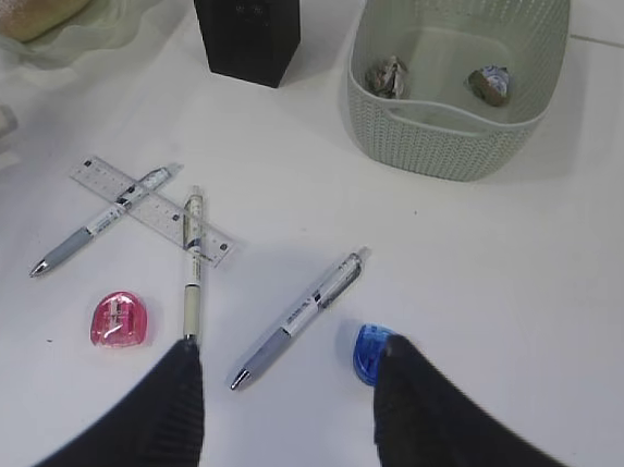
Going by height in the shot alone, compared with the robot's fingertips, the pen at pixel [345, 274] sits higher.
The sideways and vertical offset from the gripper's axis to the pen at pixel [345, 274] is 52 mm right and 122 mm down.
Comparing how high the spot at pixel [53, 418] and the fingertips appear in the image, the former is lower.
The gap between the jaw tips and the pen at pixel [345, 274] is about 296 mm.
